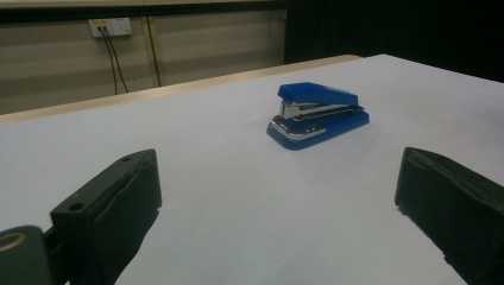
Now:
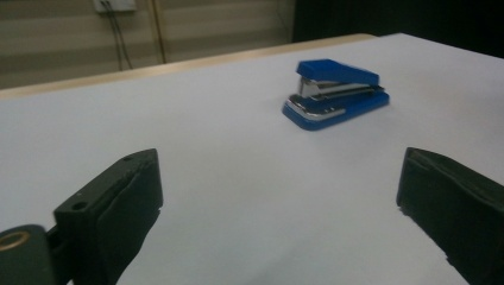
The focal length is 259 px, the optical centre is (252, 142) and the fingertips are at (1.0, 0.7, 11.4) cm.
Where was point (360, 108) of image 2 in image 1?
[340, 127]
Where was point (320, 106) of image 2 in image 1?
[302, 126]
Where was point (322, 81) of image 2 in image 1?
[302, 103]
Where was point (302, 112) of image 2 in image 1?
[285, 132]
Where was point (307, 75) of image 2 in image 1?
[287, 98]
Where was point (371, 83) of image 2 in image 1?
[350, 104]
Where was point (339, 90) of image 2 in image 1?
[320, 111]
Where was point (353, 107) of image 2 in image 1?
[333, 126]
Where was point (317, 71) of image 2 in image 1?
[297, 94]
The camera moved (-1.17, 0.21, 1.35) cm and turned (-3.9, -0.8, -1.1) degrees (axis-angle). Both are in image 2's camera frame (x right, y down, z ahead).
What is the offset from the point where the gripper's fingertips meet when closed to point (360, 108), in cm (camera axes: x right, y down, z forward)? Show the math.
In image 1: (340, 127)
Lens distortion: small
Corrected for the turn = (340, 127) rotated by (3.9, 0.8, 1.1) degrees = (345, 111)
Disparity in x = 345 - 360 = -15 px
Pixels from centre = 345 - 252 = 93 px
Depth = (focal length · move right - pixels from centre · move ahead) / disparity = (259 · (-1.17) - 93 · 1.35) / (-15) = (-303.03 - 125.55) / (-15) = -428.58 / (-15) = 28.6 cm
Right of the camera = (x - centre x) · depth / focal length = (360 - 252) · 28.6 / 259 = 11.9 cm
Down from the camera = (y - centre y) · depth / focal length = (108 - 142) · 28.6 / 259 = -3.8 cm
From the fingertips = (right, down, depth) - fingertips = (11.9, -3.8, 28.6) - (1.0, 0.7, 11.4) = (10.9, -4.5, 17.2) cm
Between the fingers? no
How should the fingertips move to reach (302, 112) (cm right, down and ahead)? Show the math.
In image 1: (285, 132)
Lens distortion: small
Corrected for the turn = (285, 132) rotated by (3.9, 0.8, 1.1) degrees = (289, 115)
Disparity in x = 289 - 302 = -13 px
Pixels from centre = 289 - 252 = 37 px
Depth = (focal length · move right - pixels from centre · move ahead) / disparity = (259 · (-1.17) - 37 · 1.35) / (-13) = (-303.03 - 49.95) / (-13) = -352.98 / (-13) = 27.2 cm
Right of the camera = (x - centre x) · depth / focal length = (302 - 252) · 27.2 / 259 = 5.3 cm
Down from the camera = (y - centre y) · depth / focal length = (112 - 142) · 27.2 / 259 = -3.2 cm
From the fingertips = (right, down, depth) - fingertips = (5.3, -3.2, 27.2) - (1.0, 0.7, 11.4) = (4.3, -3.9, 15.8) cm
Between the fingers? no
